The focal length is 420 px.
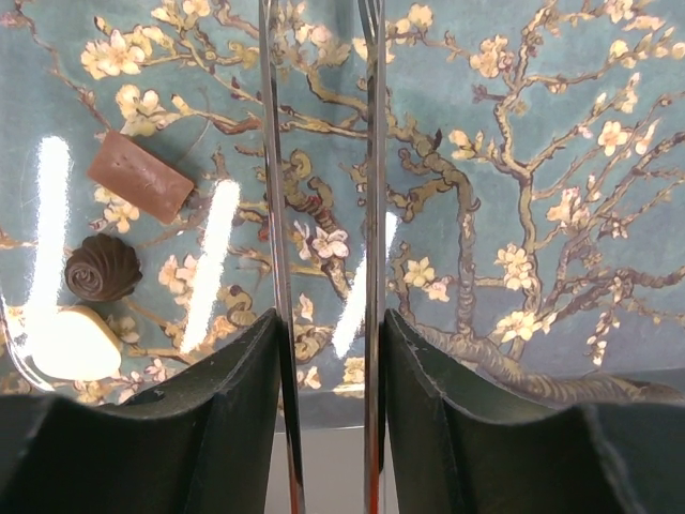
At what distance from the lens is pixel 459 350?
222mm

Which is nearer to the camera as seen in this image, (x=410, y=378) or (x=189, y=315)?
(x=410, y=378)

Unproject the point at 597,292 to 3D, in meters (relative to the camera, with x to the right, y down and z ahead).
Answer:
(0.138, 0.017, 0.225)

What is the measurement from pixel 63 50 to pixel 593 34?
224 millimetres

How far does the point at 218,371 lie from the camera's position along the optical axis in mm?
89

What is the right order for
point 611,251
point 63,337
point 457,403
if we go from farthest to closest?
point 611,251, point 63,337, point 457,403

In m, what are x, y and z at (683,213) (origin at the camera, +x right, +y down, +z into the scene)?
(0.180, -0.025, 0.219)

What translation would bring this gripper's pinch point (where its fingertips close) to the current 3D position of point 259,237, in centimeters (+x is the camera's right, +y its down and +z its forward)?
(-3.4, -3.1, 4.1)

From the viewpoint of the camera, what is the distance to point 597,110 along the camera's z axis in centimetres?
19.7

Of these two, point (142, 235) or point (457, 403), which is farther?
point (142, 235)

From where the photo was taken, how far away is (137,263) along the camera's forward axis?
0.607 feet

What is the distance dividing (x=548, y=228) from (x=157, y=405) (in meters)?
0.199

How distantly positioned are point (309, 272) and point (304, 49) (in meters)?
0.096

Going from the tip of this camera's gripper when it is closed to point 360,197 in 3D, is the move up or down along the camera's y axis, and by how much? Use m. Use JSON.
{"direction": "up", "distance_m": 0.049}

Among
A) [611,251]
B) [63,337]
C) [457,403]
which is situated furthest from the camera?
[611,251]

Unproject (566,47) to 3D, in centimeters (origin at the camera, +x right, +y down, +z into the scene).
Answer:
(10.1, -9.6, 18.7)

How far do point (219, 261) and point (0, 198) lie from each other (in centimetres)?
9.2

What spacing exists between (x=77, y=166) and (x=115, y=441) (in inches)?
6.60

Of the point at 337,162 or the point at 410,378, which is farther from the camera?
the point at 337,162

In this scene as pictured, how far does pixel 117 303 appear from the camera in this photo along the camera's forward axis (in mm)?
190

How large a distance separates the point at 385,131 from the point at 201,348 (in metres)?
0.133

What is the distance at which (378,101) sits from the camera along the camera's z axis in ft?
0.591

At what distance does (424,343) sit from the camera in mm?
111

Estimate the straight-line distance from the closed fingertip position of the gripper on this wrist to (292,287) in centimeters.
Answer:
5.4

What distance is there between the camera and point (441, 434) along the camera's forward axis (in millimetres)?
63

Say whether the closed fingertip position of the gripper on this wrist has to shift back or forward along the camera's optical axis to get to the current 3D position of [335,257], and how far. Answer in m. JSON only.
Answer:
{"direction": "forward", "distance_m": 0.049}

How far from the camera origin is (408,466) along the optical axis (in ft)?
0.295
